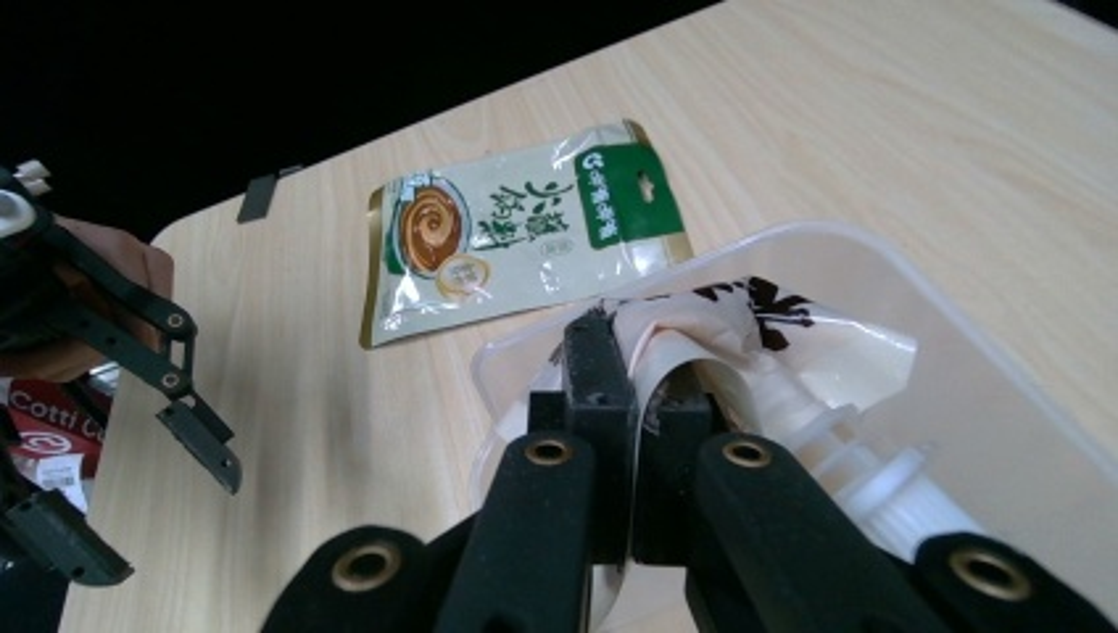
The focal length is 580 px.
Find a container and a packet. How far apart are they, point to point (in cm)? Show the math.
Container: at (1019, 468), depth ~ 13.6 cm
Packet: at (518, 230), depth ~ 32.0 cm
Difference across the image ~ 15.7 cm
Depth difference = 32.0 - 13.6 = 18.4 cm
Total distance = sqrt(difference across the image**2 + depth difference**2) = sqrt(15.7**2 + 18.4**2) = 24.2 cm
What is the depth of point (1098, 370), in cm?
21.6
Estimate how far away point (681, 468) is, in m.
0.077
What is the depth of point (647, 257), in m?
0.295
